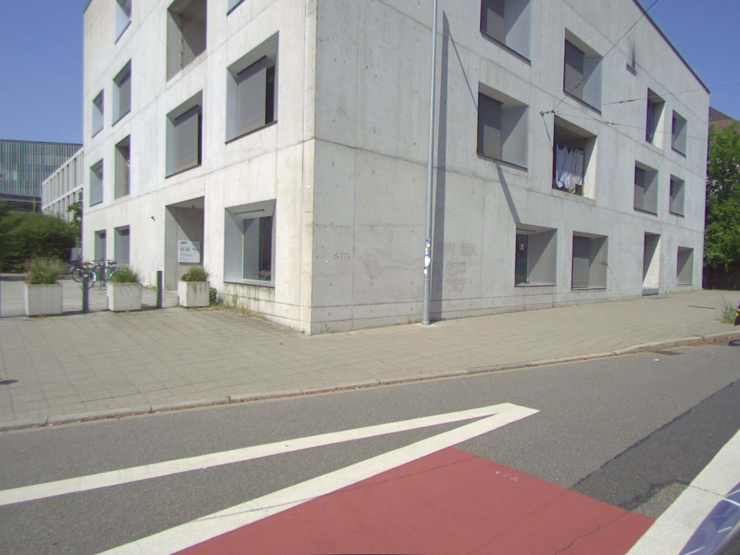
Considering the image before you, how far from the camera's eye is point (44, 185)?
7281cm

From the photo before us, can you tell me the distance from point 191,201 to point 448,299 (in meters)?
8.81

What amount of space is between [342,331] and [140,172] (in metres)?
13.1

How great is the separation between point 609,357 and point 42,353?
31.2 ft

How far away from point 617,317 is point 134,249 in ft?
58.4

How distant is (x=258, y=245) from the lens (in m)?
13.8

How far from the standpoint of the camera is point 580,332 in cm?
1063

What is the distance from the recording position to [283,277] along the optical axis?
10.1 meters

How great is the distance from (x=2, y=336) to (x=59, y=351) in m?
1.53

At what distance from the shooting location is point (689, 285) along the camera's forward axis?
2665 centimetres

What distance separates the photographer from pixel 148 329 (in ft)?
29.0

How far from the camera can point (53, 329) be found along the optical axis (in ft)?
27.2

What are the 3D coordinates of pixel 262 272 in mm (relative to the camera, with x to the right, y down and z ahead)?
(-3182, -149, 13515)

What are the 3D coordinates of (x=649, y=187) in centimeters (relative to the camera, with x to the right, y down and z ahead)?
(1384, -430, 2276)

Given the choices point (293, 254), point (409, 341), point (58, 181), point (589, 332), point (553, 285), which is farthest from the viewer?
point (58, 181)

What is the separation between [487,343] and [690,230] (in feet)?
77.9

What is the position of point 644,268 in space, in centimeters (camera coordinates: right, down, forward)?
(1298, -39, 2173)

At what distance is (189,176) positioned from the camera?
14162 mm

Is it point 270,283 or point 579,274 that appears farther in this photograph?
point 579,274

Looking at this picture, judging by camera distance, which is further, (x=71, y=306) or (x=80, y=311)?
(x=71, y=306)

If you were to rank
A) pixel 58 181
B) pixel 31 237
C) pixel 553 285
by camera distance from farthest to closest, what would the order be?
1. pixel 58 181
2. pixel 31 237
3. pixel 553 285

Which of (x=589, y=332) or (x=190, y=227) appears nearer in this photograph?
(x=589, y=332)

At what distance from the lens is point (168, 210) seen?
631 inches
